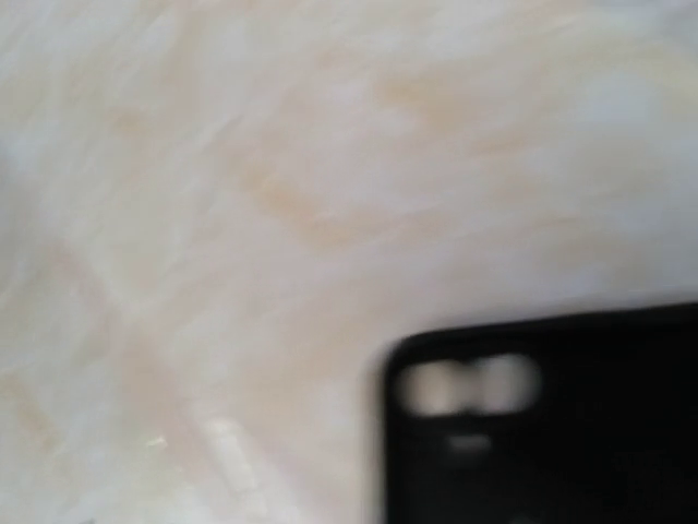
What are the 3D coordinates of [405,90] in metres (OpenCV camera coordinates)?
(0.020, -0.057, 0.179)

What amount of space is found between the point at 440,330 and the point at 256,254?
0.07 meters

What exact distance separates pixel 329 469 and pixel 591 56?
0.15 metres

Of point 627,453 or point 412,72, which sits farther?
point 412,72

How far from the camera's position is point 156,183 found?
21.3 cm

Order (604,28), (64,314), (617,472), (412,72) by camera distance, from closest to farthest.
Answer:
(617,472)
(604,28)
(412,72)
(64,314)

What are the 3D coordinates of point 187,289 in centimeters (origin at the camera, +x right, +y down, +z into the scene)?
(-5.7, 1.0, 19.7)

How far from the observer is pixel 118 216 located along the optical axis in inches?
8.60

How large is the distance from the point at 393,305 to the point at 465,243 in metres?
0.03

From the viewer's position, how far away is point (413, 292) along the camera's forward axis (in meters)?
0.17

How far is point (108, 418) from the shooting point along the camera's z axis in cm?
20.1

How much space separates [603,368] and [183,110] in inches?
7.02

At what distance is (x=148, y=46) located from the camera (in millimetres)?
233

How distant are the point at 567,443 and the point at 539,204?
0.220ft

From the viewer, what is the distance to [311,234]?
18.2 cm

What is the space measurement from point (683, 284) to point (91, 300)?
21.1cm

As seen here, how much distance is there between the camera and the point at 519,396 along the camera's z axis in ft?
0.48

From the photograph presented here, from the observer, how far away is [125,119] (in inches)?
9.00

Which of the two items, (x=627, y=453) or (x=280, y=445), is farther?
(x=280, y=445)

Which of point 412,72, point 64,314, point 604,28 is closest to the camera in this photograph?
point 604,28

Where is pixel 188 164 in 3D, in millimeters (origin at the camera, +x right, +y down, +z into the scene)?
(-60, -38, 209)

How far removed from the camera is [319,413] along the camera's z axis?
169 mm
